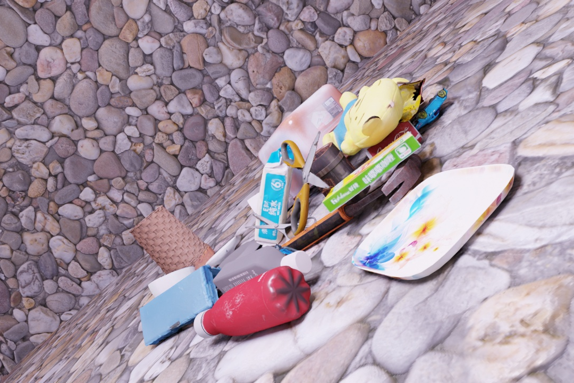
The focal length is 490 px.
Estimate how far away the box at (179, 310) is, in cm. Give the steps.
Edge pixels: (141, 322), (219, 270)
True size across the line of sight ≈ 20.2 cm
Apparent size = √((219 − 141)² + (322 − 270)²) = 94 px
Distance from the camera = focal length × true size ÷ apparent size = 490 × 20.2 ÷ 94 = 105.3 cm
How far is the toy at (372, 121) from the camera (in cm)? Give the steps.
Edge pixels: (384, 78), (351, 155)
True size across the line of sight ≈ 15.6 cm
Apparent size = √((384 − 351)² + (155 − 78)²) = 84 px
Distance from the camera = focal length × true size ÷ apparent size = 490 × 15.6 ÷ 84 = 91.0 cm
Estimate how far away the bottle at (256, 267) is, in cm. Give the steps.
Edge pixels: (213, 280), (310, 257)
True size across the line of sight ≈ 15.3 cm
Apparent size = √((310 − 213)² + (280 − 257)²) = 100 px
Distance from the camera = focal length × true size ÷ apparent size = 490 × 15.3 ÷ 100 = 75.0 cm
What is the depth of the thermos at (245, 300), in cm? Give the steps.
Edge pixels: (193, 325), (309, 286)
True size across the line of sight ≈ 18.2 cm
Apparent size = √((309 − 193)² + (325 − 286)²) = 122 px
Distance from the camera = focal length × true size ÷ apparent size = 490 × 18.2 ÷ 122 = 73.1 cm
